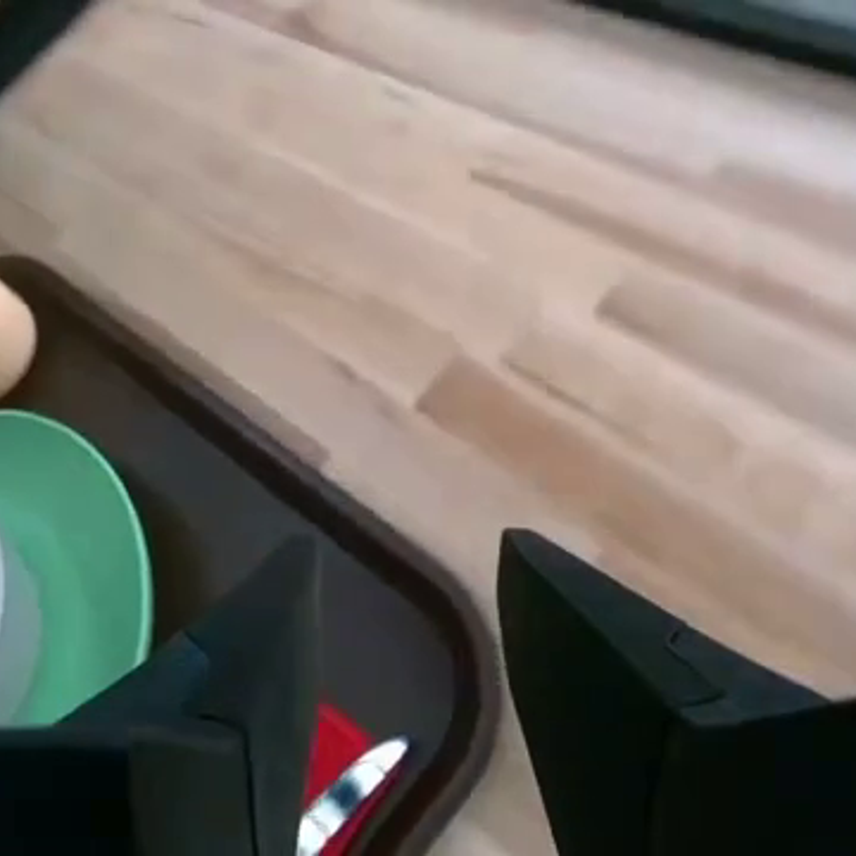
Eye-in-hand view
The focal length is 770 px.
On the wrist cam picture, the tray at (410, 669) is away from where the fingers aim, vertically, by 160 mm down.
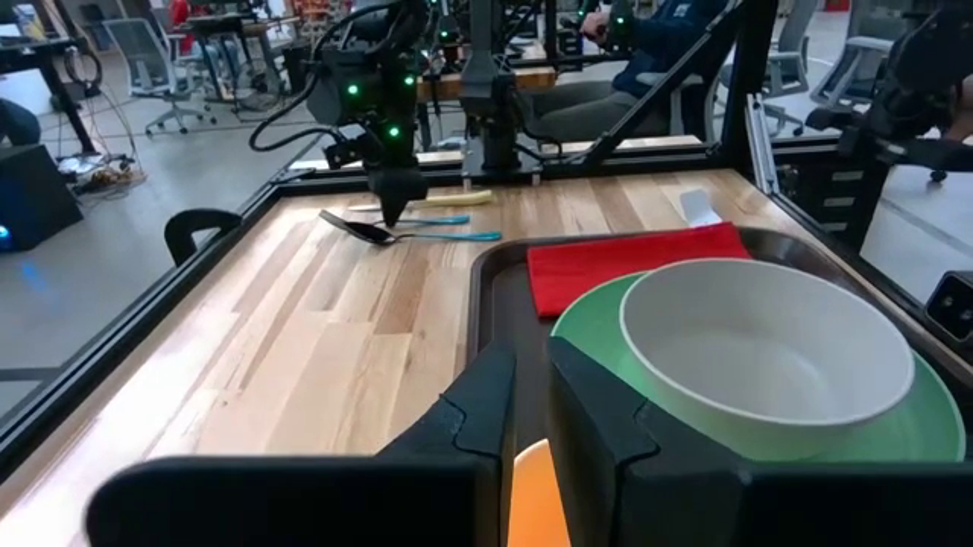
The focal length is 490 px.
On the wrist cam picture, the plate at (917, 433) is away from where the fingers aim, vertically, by 143 mm down.
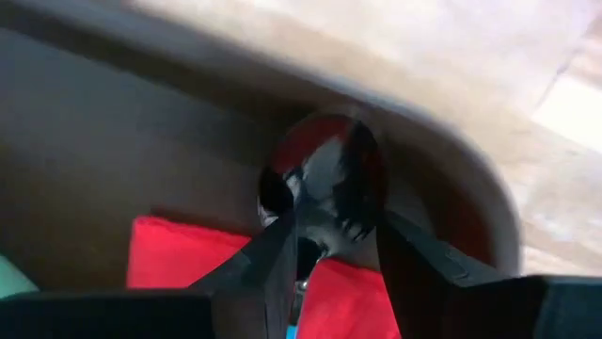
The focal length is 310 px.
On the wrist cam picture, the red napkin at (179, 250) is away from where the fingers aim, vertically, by 15 mm down.
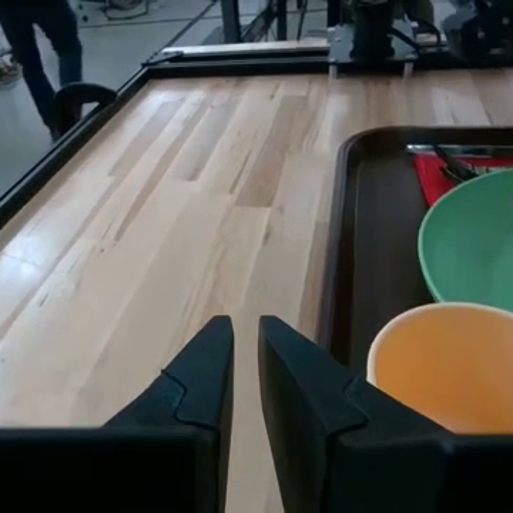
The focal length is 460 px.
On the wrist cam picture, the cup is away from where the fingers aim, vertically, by 65 mm down.
